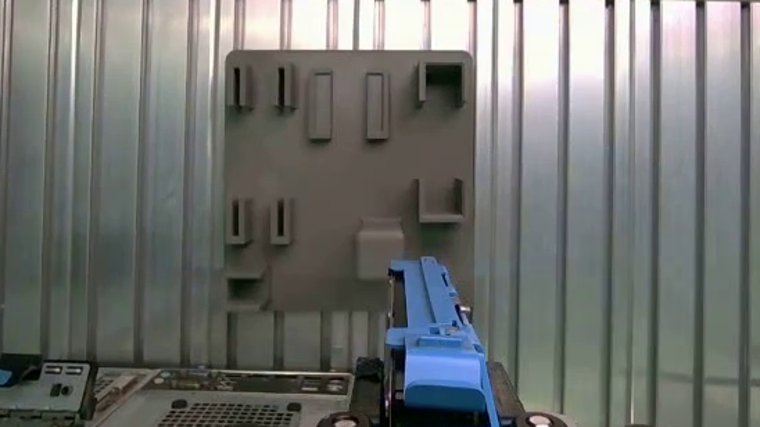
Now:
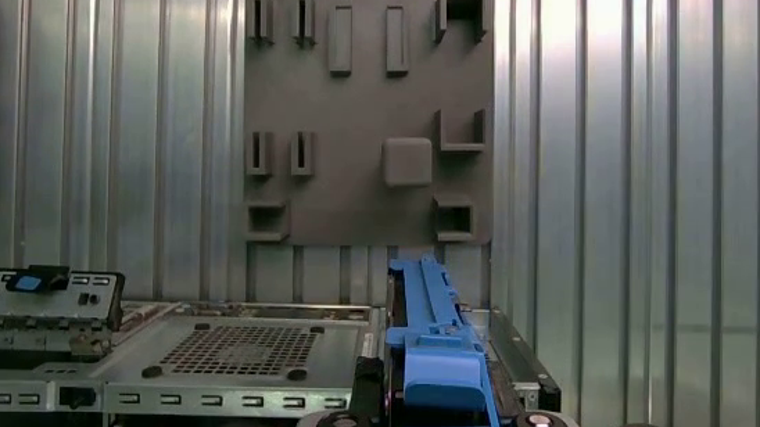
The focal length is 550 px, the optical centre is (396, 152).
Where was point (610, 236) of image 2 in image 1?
[592, 300]
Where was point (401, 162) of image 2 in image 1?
[372, 256]
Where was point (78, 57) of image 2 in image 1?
[58, 122]
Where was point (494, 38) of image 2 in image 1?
[475, 104]
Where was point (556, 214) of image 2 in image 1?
[538, 278]
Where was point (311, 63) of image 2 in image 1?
[291, 129]
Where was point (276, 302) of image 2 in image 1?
[256, 369]
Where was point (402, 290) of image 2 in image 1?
on the gripper
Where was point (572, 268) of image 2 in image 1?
[553, 332]
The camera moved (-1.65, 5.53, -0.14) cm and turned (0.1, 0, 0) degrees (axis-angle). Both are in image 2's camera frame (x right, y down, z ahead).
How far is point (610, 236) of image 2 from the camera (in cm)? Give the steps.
Match in image 1: (592, 300)
Lens distortion: small
With the camera's turn undone = (592, 300) rotated by (-0.1, 0, 0) degrees = (592, 301)
Shift in y = 301 - 236 = 65 px
Pixels from centre = 301 - 152 = 149 px
Depth = (focal length * move down - pixels from centre * move ahead) / shift = (550 * 5.53 - 149 * (-0.14)) / 65 = (3041.5 - (-20.86)) / 65 = 3062.36 / 65 = 47.1 cm
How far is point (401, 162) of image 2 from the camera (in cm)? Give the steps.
Match in image 1: (372, 256)
Lens distortion: small
With the camera's turn undone = (372, 256) rotated by (-0.1, 0, 0) degrees = (372, 257)
Shift in y = 257 - 162 = 95 px
Pixels from centre = 257 - 152 = 105 px
Depth = (focal length * move down - pixels from centre * move ahead) / shift = (550 * 5.53 - 105 * (-0.14)) / 95 = (3041.5 - (-14.7)) / 95 = 3056.2 / 95 = 32.2 cm
